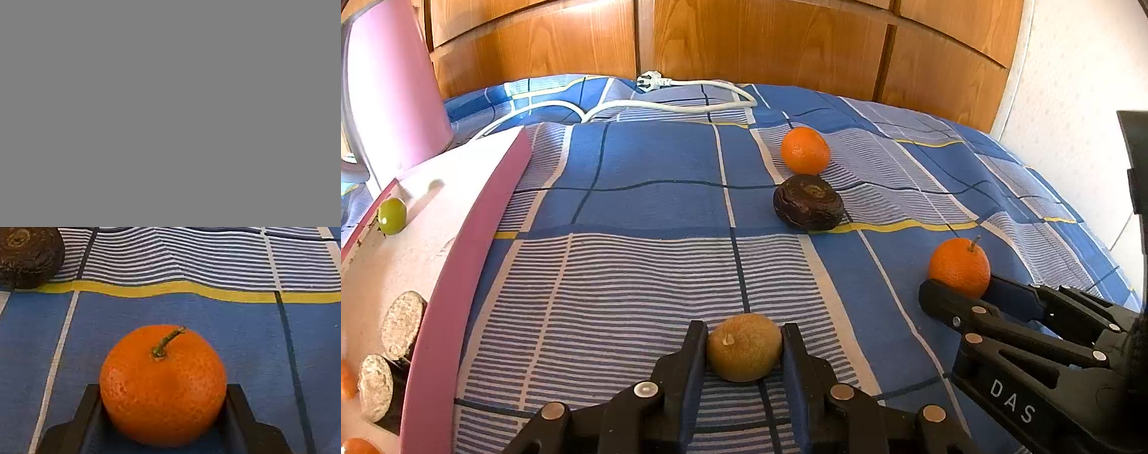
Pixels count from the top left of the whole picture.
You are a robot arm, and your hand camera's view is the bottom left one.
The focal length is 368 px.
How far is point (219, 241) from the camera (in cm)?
18.5
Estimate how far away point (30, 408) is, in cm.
11.9
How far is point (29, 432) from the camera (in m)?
0.112
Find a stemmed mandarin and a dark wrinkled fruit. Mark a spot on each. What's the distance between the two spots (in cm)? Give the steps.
Stemmed mandarin: at (163, 385), depth ≈ 9.6 cm
Dark wrinkled fruit: at (22, 252), depth ≈ 15.3 cm
Offset in the image plane ≈ 7.6 cm
Depth offset = 15.3 - 9.6 = 5.7 cm
Straight-line distance = √(offset in the image plane² + depth offset²) = √(7.6² + 5.7²) = 9.5 cm
